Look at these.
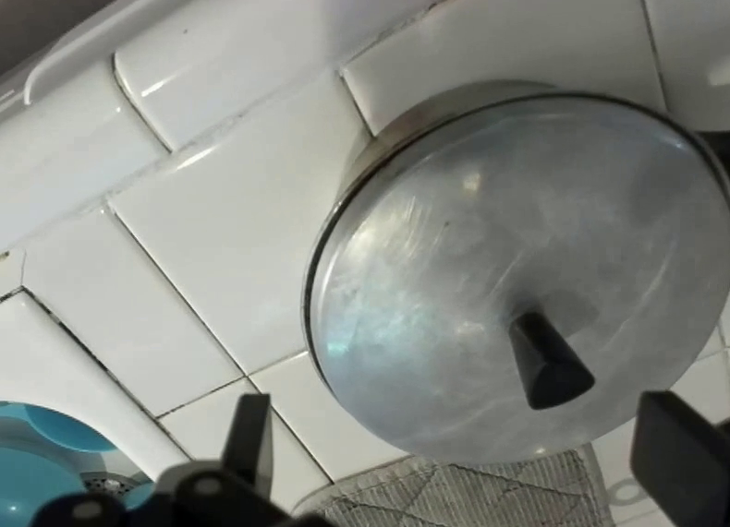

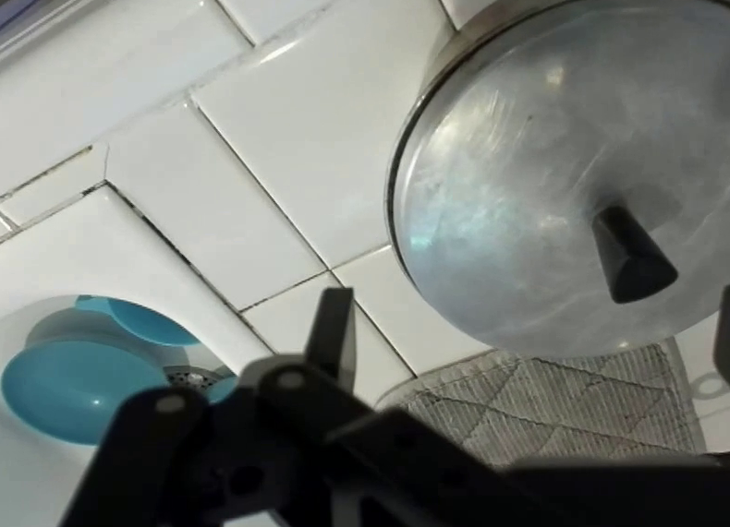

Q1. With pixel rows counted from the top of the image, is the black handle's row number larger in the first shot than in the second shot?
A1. yes

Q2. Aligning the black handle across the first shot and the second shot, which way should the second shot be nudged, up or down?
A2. down

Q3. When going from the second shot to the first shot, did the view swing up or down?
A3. up

